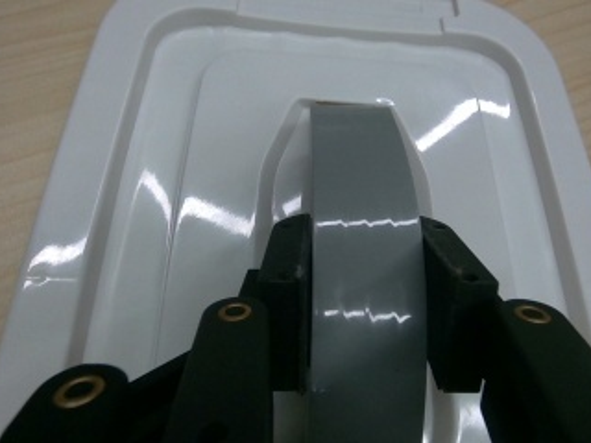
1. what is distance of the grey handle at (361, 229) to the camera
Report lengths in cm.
Around 8.4 centimeters.
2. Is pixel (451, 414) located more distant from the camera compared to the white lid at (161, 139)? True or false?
False.
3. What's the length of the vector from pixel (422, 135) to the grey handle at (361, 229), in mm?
Around 74 millimeters.
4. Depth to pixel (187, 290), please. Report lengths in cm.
Around 12.1 centimeters.
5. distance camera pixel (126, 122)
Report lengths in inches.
Around 5.3 inches.
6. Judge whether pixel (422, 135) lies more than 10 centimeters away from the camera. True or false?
True.
